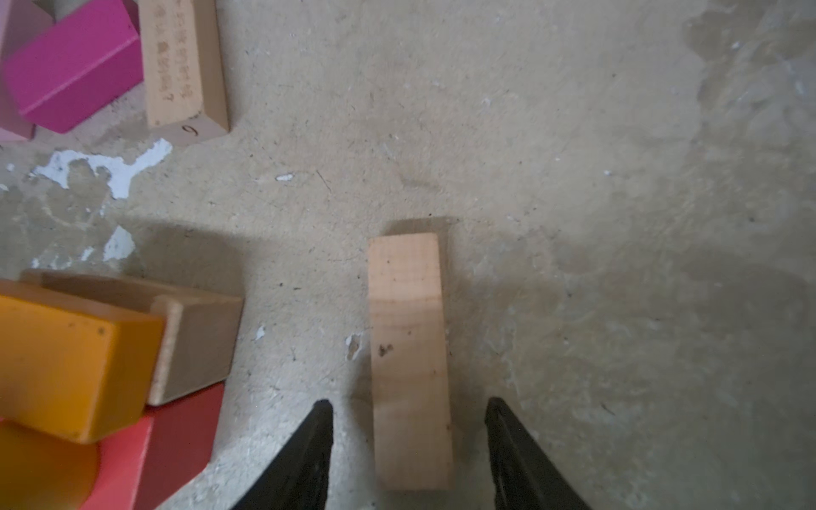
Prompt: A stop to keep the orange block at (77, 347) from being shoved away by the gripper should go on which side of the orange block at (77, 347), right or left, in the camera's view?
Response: Left.

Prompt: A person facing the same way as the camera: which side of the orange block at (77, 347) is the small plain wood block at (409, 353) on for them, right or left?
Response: Right.

